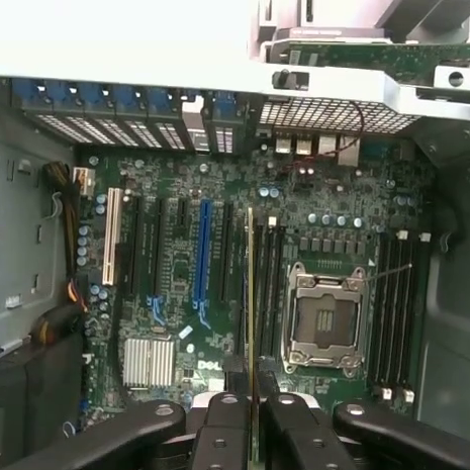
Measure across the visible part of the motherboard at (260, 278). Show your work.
Real size ≈ 31.0 cm
Endpoints: (87, 286), (425, 272)
Size in pixels = √((425 − 87)² + (286 − 272)²) = 338 px
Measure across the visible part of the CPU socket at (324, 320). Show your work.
Real size ≈ 8.3 cm
Endpoints: (321, 367), (327, 276)
Size in pixels = √((327 − 321)² + (367 − 276)²) = 91 px
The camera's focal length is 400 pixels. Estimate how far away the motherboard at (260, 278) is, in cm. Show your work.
Depth = focal length × real size ÷ size in pixels = 400 × 31.0 ÷ 338 = 36.7 cm
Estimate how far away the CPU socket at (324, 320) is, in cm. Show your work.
Depth = focal length × real size ÷ size in pixels = 400 × 8.3 ÷ 91 = 36.5 cm
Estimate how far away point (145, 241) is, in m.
0.36
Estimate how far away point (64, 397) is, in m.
0.31
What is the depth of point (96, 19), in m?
0.37
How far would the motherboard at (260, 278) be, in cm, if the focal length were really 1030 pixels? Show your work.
Depth = focal length × real size ÷ size in pixels = 1030 × 31.0 ÷ 338 = 94.5 cm
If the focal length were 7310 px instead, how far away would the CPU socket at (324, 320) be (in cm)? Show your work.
Depth = focal length × real size ÷ size in pixels = 7310 × 8.3 ÷ 91 = 666.7 cm
